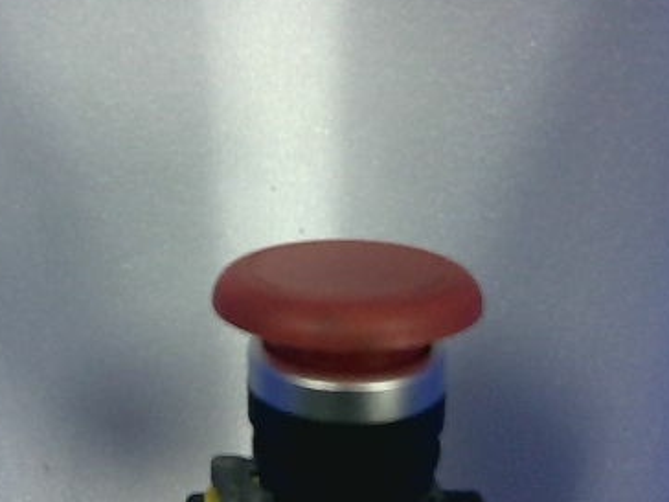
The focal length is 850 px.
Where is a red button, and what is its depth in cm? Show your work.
Location: (333, 306)
Edge pixels: (215, 308), (480, 308)
Size in the image = 480 - 215 = 265 px
Real size ≈ 4.1 cm
Depth = focal length × real size / size in the image = 850 × 4.1 / 265 = 13.2 cm
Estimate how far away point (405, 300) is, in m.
0.127
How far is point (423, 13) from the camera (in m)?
0.165
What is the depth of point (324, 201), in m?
0.174
